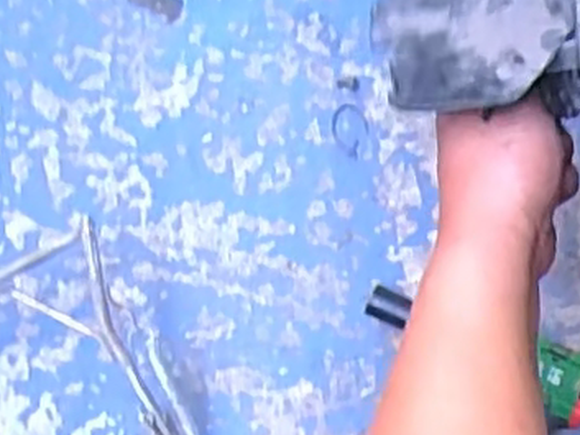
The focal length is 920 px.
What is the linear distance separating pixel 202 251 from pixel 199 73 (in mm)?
153

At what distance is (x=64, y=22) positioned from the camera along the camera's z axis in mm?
833

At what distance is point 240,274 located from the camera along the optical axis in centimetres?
78.1

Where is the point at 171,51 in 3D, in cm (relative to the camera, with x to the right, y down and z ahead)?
(-9.7, -14.1, 81.6)

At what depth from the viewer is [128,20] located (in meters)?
0.826

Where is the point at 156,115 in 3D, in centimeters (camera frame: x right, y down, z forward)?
(-10.8, -8.6, 80.9)

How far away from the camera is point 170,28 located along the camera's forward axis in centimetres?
81.8

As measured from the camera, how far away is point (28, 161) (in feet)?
2.687

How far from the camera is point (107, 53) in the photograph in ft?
2.702

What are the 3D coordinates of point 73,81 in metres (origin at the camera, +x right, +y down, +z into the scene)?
(-0.177, -0.114, 0.821)

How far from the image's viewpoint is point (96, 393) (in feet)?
2.559

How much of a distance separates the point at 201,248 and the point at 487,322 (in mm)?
431

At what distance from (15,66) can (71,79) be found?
50 mm

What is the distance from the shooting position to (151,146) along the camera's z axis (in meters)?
0.807

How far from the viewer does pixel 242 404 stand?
76.5 cm

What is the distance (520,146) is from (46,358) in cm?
49.6
